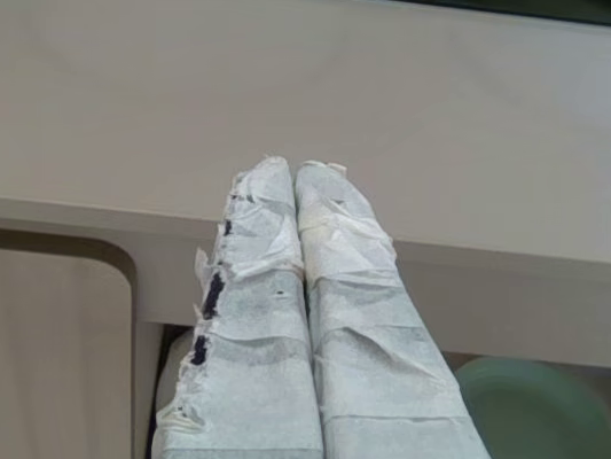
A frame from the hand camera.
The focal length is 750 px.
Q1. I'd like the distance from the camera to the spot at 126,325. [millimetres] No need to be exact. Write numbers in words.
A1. Four hundred twenty-nine millimetres.

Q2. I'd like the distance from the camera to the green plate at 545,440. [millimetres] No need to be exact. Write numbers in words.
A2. Eight hundred twenty-five millimetres.

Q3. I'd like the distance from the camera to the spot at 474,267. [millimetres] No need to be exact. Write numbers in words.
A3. Four hundred fourteen millimetres.

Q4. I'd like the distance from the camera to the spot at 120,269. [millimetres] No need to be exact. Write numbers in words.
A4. Four hundred millimetres.

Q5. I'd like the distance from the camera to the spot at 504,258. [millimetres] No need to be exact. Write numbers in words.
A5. Four hundred ten millimetres.

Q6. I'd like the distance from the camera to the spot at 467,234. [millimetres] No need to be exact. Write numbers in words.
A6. Four hundred eleven millimetres.

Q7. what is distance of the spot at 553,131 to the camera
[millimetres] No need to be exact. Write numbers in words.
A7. Four hundred ninety-six millimetres.

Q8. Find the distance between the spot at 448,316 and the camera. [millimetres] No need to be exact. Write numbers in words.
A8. Four hundred thirty-nine millimetres.

